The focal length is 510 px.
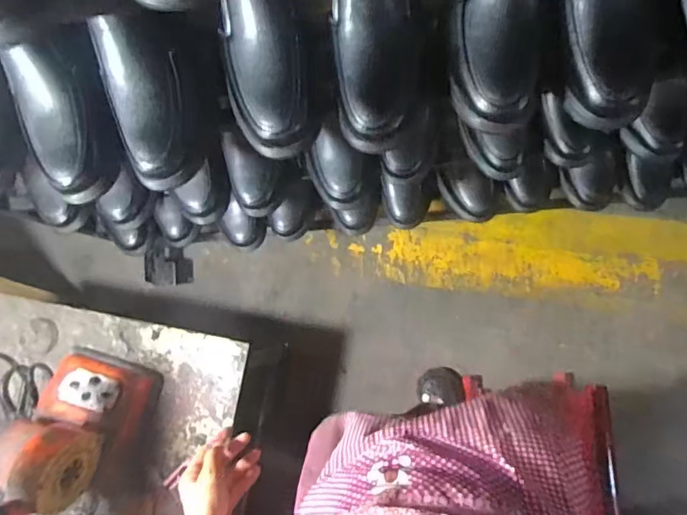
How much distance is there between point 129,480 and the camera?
1013 millimetres

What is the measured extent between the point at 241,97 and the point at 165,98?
0.267 feet

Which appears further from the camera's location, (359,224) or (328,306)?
(328,306)

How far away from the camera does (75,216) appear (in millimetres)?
822

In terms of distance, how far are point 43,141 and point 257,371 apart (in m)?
0.774

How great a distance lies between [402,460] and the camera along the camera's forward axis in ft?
1.613

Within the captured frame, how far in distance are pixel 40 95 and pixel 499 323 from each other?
1093 mm

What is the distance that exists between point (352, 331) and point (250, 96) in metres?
0.913

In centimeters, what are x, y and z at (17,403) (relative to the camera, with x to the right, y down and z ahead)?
(-64.1, 28.9, 103.4)

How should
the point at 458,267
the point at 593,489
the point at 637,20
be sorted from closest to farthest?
1. the point at 637,20
2. the point at 593,489
3. the point at 458,267

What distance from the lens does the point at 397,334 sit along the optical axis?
1.333m

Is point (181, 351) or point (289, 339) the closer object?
point (181, 351)

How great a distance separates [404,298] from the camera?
52.34 inches

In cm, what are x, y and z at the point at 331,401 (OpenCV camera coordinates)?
(-3.1, 38.5, 134.4)

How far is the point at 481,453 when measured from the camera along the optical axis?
0.495 m

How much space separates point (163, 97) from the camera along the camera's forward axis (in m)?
0.541

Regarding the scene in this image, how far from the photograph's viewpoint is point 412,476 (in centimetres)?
46.1

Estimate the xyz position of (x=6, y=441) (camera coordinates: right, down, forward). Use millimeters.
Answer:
(-549, 301, 855)

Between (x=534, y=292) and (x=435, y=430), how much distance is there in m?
0.838

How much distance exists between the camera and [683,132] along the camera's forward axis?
26.49 inches

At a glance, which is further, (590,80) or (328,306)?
(328,306)

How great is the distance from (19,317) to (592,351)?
1.307 meters

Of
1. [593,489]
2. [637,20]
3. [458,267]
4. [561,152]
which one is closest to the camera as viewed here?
[637,20]
